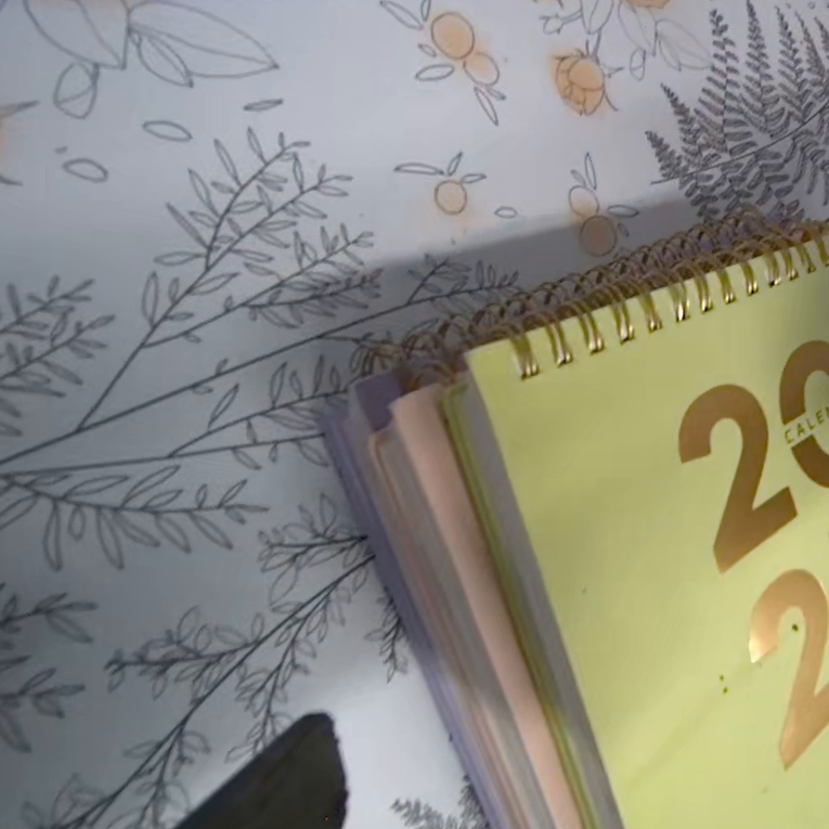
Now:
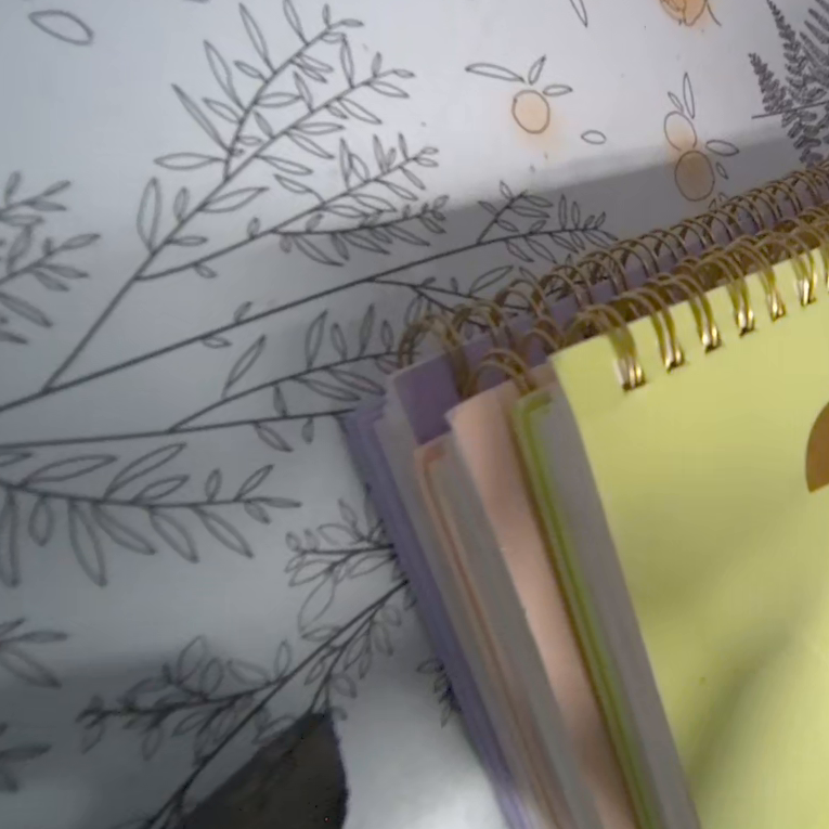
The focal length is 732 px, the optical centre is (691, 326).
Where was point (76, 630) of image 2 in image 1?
[102, 601]
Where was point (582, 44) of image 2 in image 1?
[493, 140]
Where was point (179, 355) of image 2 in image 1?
[174, 400]
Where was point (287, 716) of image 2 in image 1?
[262, 670]
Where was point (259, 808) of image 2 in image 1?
on the gripper
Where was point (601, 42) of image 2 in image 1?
[510, 136]
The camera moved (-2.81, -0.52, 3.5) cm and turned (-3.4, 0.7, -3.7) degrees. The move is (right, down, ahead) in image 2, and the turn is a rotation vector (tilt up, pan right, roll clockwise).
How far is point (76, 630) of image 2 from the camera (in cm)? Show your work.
Match in image 1: (102, 601)
Lens distortion: small, but non-square pixels can throw off triangulation
Depth by eye ≈ 9.0 cm
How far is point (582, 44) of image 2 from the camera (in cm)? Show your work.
Match in image 1: (493, 140)
Lens distortion: small, but non-square pixels can throw off triangulation
Depth by eye ≈ 15.4 cm
